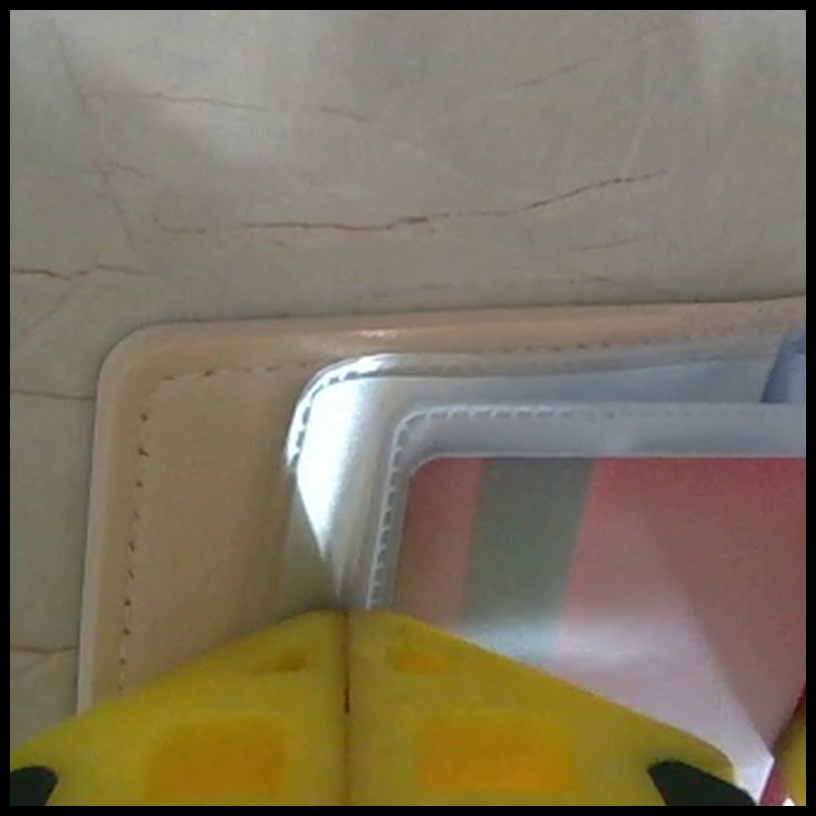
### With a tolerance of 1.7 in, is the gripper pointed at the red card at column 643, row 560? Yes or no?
Yes.

